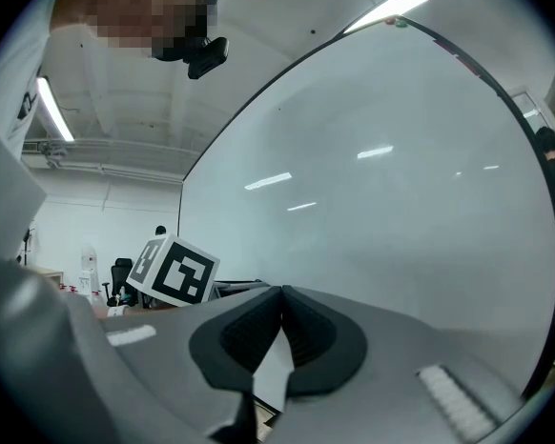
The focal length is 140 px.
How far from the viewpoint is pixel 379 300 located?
13.8 cm

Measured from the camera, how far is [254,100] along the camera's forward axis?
361 millimetres

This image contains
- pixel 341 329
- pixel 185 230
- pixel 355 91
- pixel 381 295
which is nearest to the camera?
pixel 341 329

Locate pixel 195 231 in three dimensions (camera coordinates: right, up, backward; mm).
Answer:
(-323, -38, -531)

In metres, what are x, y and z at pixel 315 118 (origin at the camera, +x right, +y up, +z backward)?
(0.066, 0.183, -0.215)

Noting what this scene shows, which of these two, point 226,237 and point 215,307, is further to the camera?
point 226,237

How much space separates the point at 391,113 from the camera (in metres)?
0.134

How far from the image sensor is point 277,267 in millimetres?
243

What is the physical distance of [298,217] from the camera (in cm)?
22.5

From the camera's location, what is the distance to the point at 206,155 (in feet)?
1.839

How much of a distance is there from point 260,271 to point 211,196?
32.1cm

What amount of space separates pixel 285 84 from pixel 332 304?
44.5 cm

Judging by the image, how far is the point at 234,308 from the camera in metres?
0.073

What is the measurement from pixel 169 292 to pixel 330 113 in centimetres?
31.9

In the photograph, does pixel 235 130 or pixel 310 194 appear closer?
pixel 310 194

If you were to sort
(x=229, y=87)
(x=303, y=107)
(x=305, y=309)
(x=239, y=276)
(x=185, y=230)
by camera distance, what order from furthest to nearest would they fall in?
(x=229, y=87), (x=185, y=230), (x=239, y=276), (x=303, y=107), (x=305, y=309)

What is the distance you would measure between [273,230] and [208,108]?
126.04 inches

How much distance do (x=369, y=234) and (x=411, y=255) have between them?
54mm

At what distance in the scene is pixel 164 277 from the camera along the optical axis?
0.355 ft

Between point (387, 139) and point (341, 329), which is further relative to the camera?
point (387, 139)

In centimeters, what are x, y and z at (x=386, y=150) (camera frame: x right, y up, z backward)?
(13.8, 9.0, -14.3)

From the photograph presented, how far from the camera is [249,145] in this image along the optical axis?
1.109 feet

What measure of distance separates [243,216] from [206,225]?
22.0 centimetres
